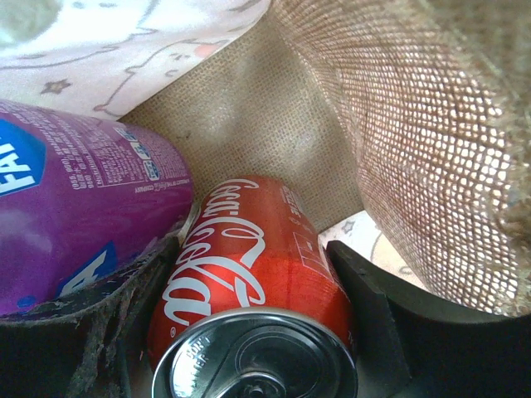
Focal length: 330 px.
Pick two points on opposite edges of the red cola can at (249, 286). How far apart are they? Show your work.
Physical size ≈ 5.1 cm
Edge pixels: (166, 286), (341, 286)
Size in pixels = 341 - 166 = 175 px
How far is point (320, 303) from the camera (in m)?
0.09
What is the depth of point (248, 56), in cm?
16.6
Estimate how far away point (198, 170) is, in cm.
18.2
